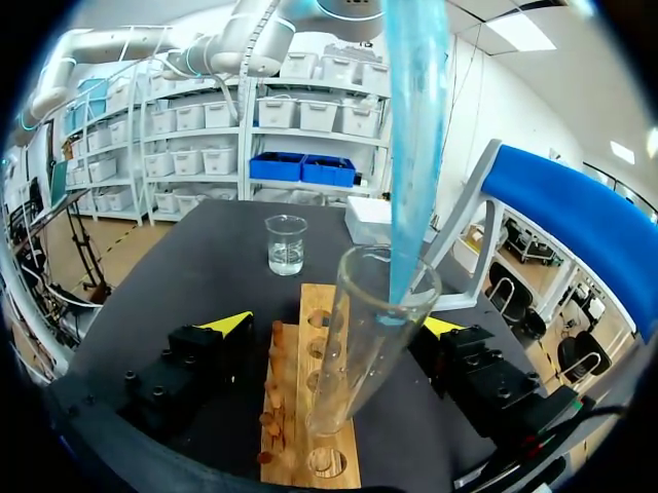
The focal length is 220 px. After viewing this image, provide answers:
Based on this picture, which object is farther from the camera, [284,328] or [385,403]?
[284,328]

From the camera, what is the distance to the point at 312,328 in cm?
16.7

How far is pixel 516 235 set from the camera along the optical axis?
7.219 feet

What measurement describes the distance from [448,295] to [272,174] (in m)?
1.578

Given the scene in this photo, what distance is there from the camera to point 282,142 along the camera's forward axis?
200.7 centimetres

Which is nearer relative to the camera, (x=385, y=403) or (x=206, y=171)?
(x=385, y=403)

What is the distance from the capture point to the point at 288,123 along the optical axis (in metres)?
1.432

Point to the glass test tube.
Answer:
[360, 339]

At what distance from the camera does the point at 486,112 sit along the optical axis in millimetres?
1881

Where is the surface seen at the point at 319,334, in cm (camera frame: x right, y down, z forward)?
(-1.1, 7.5, 16.2)

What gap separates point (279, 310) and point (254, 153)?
1.933m

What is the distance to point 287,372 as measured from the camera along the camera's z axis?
0.166 meters

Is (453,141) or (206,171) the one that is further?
(453,141)

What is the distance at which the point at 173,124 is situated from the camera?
1383 mm

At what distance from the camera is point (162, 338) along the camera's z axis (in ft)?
0.631

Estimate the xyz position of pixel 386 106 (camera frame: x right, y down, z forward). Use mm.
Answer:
(488, -1242, 1697)

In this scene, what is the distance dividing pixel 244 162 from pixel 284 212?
130.5 cm

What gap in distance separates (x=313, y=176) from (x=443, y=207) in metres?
1.802
